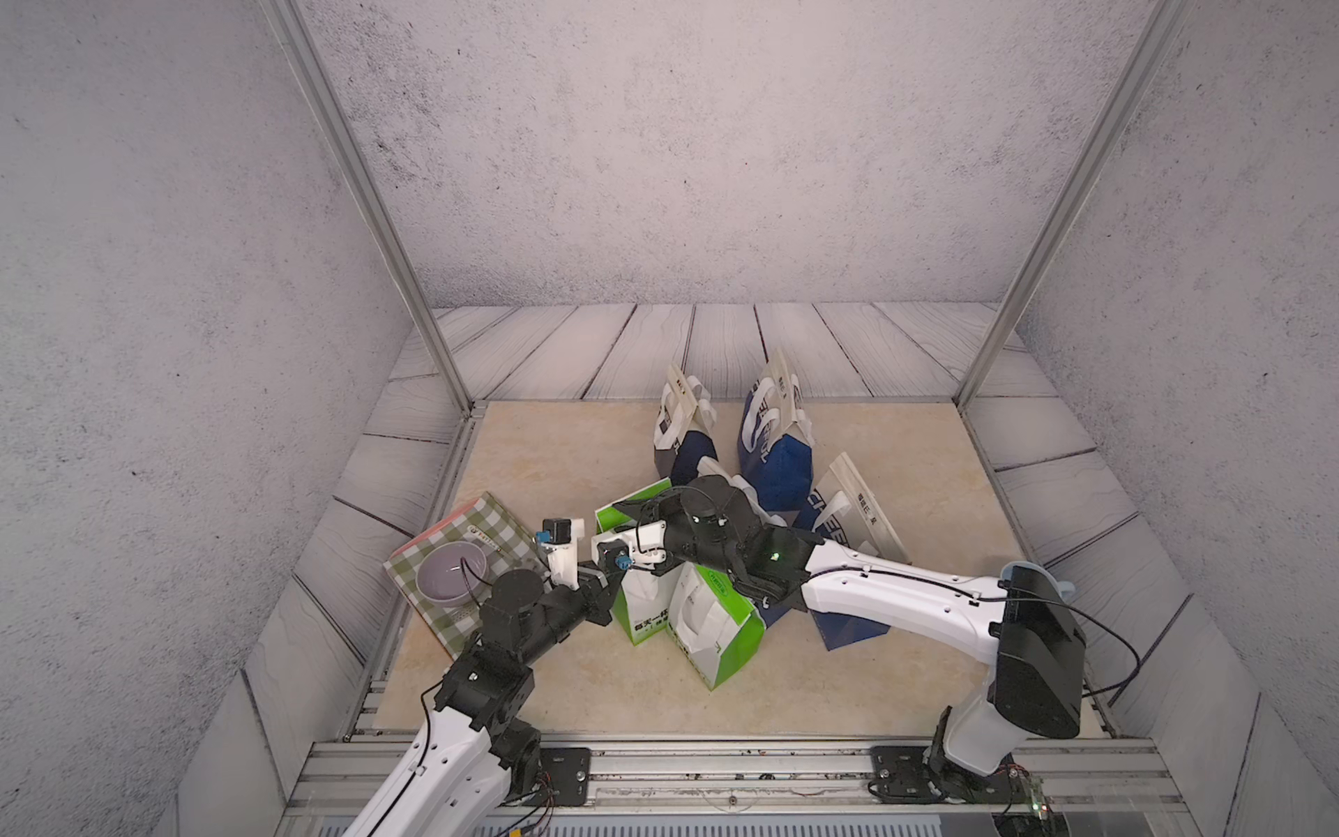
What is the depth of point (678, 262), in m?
1.017
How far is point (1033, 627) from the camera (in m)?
0.491
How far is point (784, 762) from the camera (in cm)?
76.3
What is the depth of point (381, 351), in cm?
95.2
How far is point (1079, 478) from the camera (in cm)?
91.7
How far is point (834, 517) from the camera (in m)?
0.809
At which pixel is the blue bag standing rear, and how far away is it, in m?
(777, 440), 0.938 m
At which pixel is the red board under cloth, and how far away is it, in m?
(481, 497), 1.053 m
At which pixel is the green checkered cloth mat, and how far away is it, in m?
(480, 522), 1.023 m
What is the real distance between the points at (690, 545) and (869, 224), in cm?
69.2
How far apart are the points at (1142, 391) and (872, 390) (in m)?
0.536
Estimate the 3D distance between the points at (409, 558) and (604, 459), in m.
0.410
